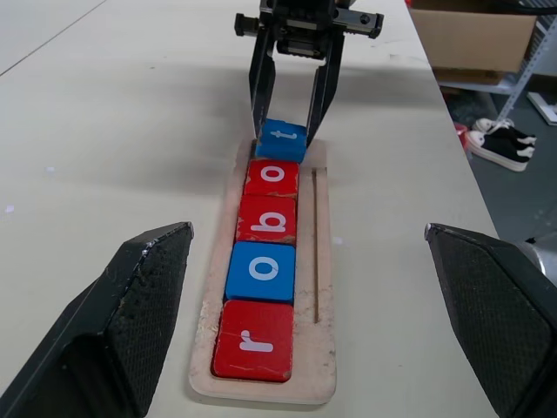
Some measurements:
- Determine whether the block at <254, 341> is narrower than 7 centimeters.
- yep
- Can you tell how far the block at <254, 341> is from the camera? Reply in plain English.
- In camera coordinates, the block at <254, 341> has a depth of 13.9 centimeters.
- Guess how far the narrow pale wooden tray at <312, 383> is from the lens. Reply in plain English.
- The distance between the lens and the narrow pale wooden tray at <312, 383> is 13.5 centimeters.
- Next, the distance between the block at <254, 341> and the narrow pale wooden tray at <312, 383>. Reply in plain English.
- distance from the block at <254, 341> to the narrow pale wooden tray at <312, 383> is roughly 2.8 centimeters
